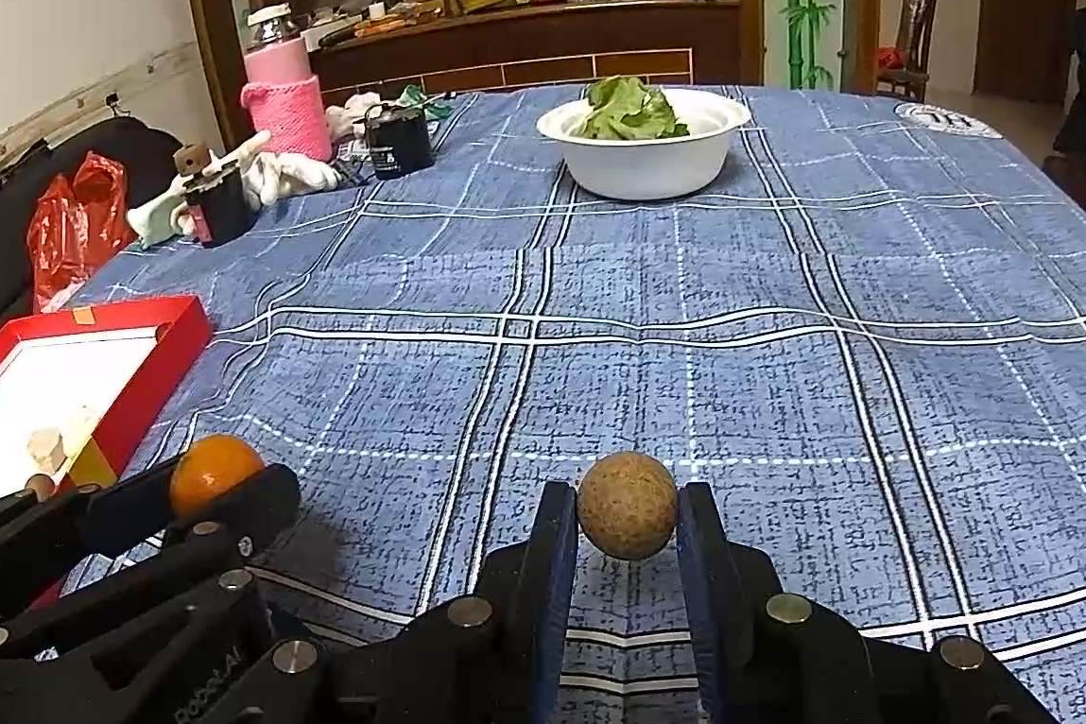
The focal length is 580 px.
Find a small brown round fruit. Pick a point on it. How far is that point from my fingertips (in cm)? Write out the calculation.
Where the fingertips would meet: pixel (626, 510), depth ≈ 12.9 cm
Small brown round fruit: pixel (627, 504), depth ≈ 11.0 cm
Forward = object depth - fingertip depth = 11.0 - 12.9 = -1.9 cm
Right of the fingertips ≈ 0.0 cm
Down from the fingertips ≈ -0.7 cm
Total distance = √(forward² + right² + down²) = √((-1.9)² + 0.0² + (-0.7)²) = 2.0 cm
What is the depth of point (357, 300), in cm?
30.2
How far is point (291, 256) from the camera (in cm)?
35.9
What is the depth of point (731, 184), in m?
0.40
